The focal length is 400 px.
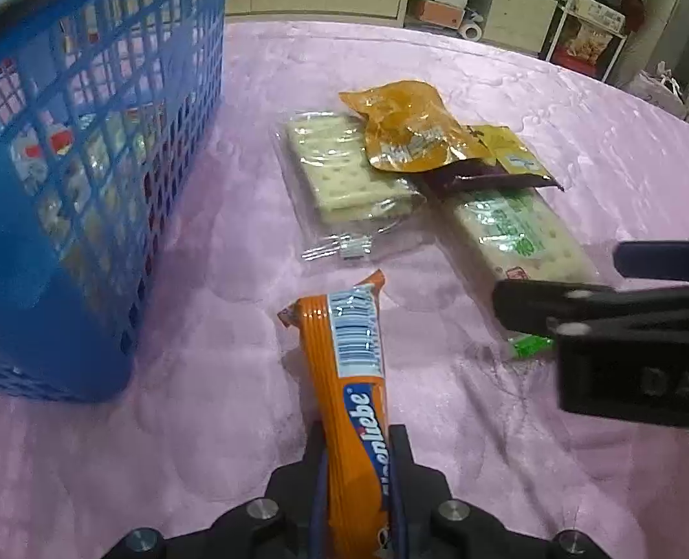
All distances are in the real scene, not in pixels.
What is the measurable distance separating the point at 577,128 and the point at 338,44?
8.18 inches

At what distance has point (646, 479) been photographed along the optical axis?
0.356 ft

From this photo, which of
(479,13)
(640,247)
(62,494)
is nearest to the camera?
(62,494)

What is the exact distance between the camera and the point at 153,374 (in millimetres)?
123

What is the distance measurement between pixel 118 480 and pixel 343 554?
0.076m

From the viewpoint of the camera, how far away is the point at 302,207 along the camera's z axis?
0.173m

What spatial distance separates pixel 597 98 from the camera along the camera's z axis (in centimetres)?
31.7

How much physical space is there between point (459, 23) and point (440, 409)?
1.627 meters

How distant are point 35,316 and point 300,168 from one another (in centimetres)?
14.0

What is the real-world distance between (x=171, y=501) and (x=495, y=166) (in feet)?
0.638

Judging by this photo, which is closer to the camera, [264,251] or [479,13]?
[264,251]

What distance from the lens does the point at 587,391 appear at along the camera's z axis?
7.4 centimetres

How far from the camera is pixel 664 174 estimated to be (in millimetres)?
252

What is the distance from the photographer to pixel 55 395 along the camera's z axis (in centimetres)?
10.8

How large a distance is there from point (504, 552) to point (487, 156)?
175 millimetres

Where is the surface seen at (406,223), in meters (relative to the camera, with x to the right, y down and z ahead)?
(0.027, -0.025, 0.172)

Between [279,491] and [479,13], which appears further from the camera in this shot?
[479,13]

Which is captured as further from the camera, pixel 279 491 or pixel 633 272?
pixel 633 272

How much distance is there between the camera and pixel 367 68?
27.0 cm

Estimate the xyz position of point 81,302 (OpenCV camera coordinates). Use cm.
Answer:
(-7.0, 0.4, 8.9)

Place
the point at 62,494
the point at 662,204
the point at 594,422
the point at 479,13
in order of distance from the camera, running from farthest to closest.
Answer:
the point at 479,13, the point at 662,204, the point at 594,422, the point at 62,494

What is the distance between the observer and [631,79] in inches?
48.49

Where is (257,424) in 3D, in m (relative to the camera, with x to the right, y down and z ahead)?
(-0.028, 0.045, 0.116)
